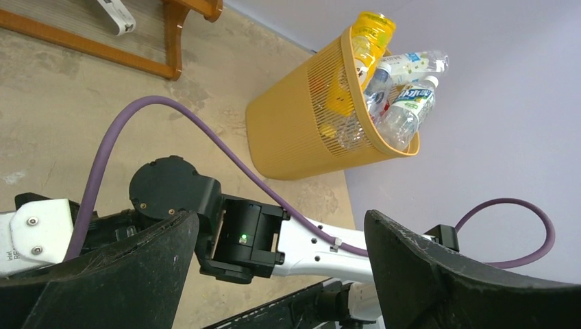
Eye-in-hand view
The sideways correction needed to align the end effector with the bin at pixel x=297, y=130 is 13 mm right.
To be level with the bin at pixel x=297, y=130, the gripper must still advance 347 mm.
